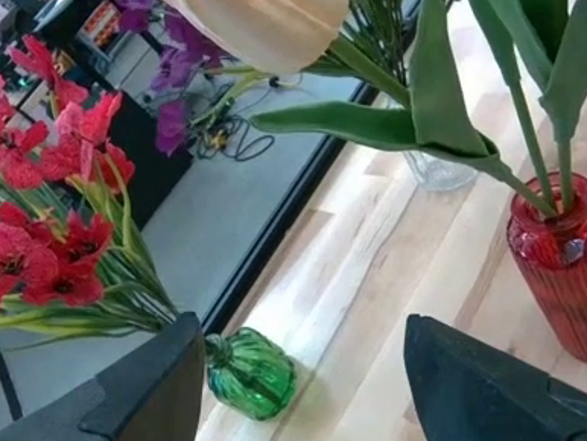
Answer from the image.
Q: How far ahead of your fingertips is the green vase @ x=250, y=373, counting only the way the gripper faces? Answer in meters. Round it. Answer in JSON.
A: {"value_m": 0.25}
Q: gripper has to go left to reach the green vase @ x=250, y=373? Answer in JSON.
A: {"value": true}
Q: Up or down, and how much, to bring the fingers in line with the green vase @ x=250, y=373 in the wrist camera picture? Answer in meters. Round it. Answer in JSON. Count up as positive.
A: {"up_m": -0.18}
